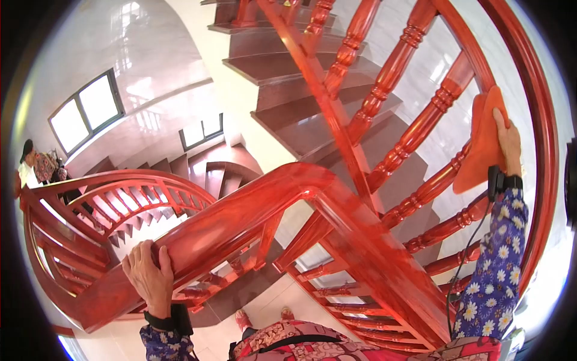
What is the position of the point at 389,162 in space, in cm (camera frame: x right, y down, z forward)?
(25.7, -6.2, 47.6)

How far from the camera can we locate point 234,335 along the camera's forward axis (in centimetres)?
79.1

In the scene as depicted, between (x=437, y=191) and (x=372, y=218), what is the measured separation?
20.2 centimetres

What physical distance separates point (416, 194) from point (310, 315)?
1.064m

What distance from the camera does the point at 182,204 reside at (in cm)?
235.6

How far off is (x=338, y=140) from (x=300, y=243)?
396 millimetres

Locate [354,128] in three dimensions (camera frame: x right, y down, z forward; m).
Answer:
(0.164, -0.162, 0.504)

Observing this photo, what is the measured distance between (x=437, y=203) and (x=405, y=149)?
4.777 ft

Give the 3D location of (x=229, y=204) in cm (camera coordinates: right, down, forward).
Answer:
(-13.8, 4.1, 35.6)

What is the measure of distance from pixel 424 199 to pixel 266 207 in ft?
1.380

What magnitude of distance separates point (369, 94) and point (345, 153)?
0.201 m

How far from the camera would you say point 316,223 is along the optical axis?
52.4 cm

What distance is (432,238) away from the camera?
453 mm

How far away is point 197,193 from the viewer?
7.509 ft

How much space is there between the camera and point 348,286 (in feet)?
2.060

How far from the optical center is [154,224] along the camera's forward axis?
5.948 feet

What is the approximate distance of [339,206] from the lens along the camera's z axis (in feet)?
1.392

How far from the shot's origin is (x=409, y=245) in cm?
52.5
